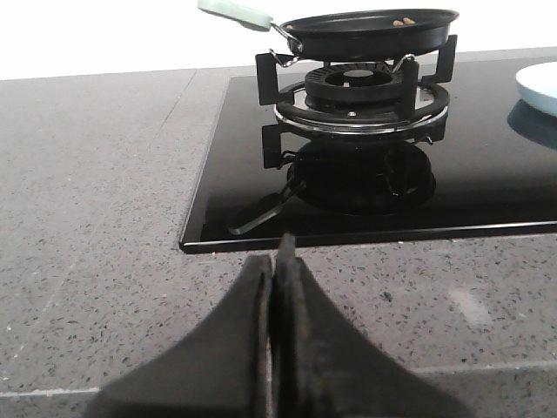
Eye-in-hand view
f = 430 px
<question>Camera-to-pixel (379, 341) range?</question>
<answer>The z-distance from the camera to pixel (379, 341) is 18.2 cm.</answer>
<question>Give the depth of pixel (499, 289) relative to the camera.</question>
<answer>The photo places pixel (499, 289) at a depth of 20.6 cm.</answer>
<question>Camera distance of pixel (24, 50)?</question>
<answer>From the look of it, pixel (24, 50) is 67.9 cm from the camera.</answer>
<question>Camera-wise, pixel (122, 239) or pixel (298, 15), which is closer?</question>
<answer>Of the two, pixel (122, 239) and pixel (298, 15), the one nearest the camera is pixel (122, 239).</answer>
